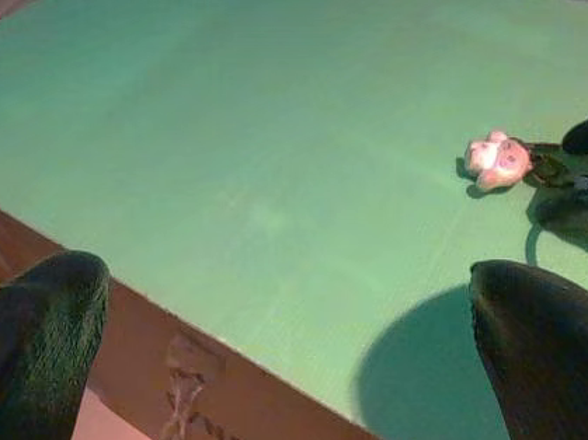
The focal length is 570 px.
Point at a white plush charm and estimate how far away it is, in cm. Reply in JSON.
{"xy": [497, 161], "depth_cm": 35.1}
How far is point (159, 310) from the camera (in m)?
0.32
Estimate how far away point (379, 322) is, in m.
0.31
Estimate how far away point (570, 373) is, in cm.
7.0
